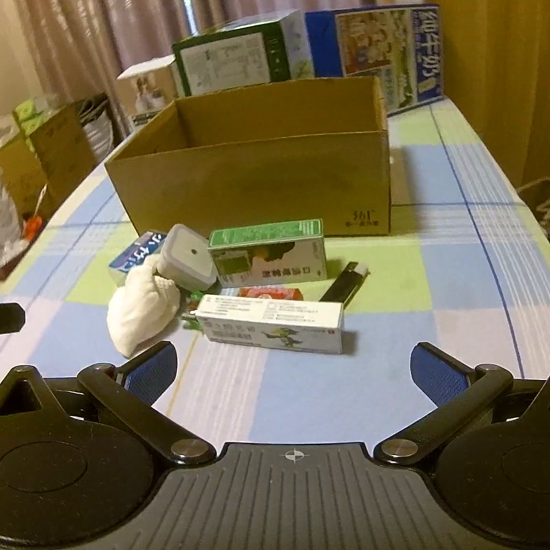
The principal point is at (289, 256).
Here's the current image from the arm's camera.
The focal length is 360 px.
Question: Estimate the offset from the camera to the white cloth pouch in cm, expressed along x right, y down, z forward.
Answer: (-14.7, 4.7, 32.4)

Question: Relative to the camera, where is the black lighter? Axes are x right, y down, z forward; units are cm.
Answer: (5.1, 2.4, 35.4)

